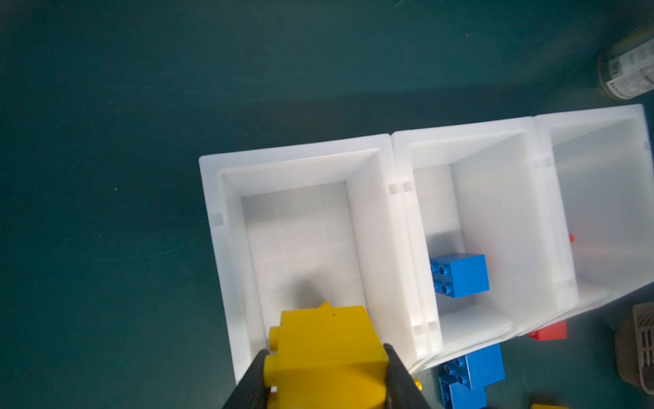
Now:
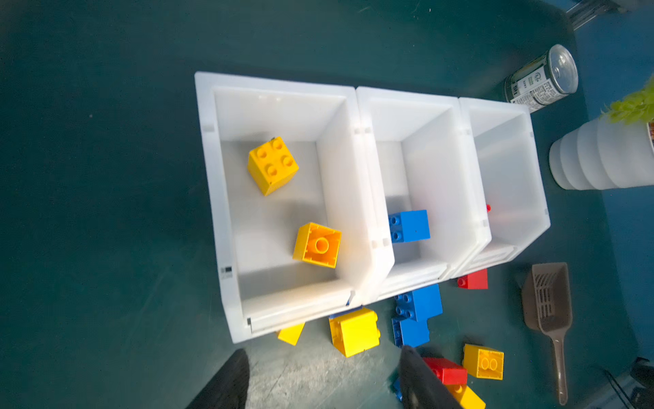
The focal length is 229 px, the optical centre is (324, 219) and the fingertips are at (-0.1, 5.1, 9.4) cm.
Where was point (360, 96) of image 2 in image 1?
[397, 142]
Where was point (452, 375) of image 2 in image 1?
out of view
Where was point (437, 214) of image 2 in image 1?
[500, 260]
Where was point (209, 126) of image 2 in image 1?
[218, 216]
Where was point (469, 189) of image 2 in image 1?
[549, 241]
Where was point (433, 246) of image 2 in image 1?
[494, 298]
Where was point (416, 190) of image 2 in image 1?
[471, 224]
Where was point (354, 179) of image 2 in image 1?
[391, 248]
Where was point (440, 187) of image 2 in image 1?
[504, 229]
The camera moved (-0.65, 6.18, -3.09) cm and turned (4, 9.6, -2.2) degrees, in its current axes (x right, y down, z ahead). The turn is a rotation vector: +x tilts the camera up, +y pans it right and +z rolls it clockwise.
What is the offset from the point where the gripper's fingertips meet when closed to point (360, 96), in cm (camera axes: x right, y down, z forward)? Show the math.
Match in image 1: (397, 142)
Lens distortion: small
Corrected for the turn = (397, 142) rotated by (-4, -9.6, 2.2) degrees = (358, 164)
Parallax in y = 164 − 96 = 68 px
Pixels from centre = 164 − 219 = -55 px
Depth = (focal length × move down − pixels from centre × move ahead) ÷ parallax = (229 × 6.18 − (-55) × (-3.09)) ÷ 68 = (1415.22 − 169.95) ÷ 68 = 1245.27 ÷ 68 = 18.3 cm
Right of the camera ≈ 2.9 cm
Down from the camera ≈ -9.2 cm
Offset = (right, down, depth) − fingertips = (2.9, -9.2, 18.3) − (-0.1, 5.1, 9.4) = (3.0, -14.3, 8.9) cm
Would the fingertips close on that exact spot? no
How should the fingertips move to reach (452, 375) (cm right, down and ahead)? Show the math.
Match in image 1: out of view, so can't triangulate
Estimated depth ≈ 26.0 cm
Right of the camera ≈ 14.6 cm
Down from the camera ≈ 16.5 cm
Offset = (right, down, depth) − fingertips = (14.6, 16.5, 26.0) − (-0.1, 5.1, 9.4) = (14.7, 11.4, 16.6) cm
Would the fingertips close on that exact spot? no
